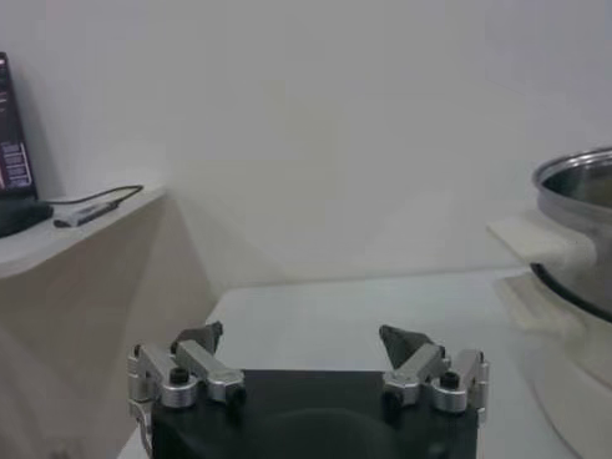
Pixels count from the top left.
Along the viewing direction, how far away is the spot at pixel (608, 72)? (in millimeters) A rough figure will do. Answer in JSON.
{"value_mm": 592}

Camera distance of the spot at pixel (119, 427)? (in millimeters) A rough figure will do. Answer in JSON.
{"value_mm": 898}

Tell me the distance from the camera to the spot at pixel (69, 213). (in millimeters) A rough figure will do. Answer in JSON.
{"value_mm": 568}

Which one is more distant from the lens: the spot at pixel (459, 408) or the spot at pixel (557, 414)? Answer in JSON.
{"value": "spot at pixel (557, 414)"}

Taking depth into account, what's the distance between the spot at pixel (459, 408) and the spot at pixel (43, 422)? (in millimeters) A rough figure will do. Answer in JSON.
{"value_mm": 1105}

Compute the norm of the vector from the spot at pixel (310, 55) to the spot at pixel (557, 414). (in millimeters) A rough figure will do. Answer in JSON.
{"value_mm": 550}

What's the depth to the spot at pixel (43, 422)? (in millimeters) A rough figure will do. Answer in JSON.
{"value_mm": 930}

